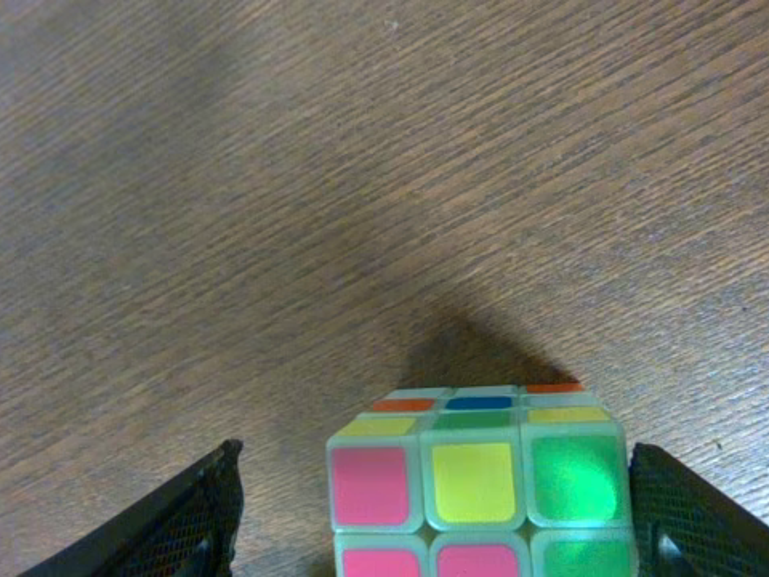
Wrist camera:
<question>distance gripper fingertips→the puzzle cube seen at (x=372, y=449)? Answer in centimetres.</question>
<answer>1.0</answer>
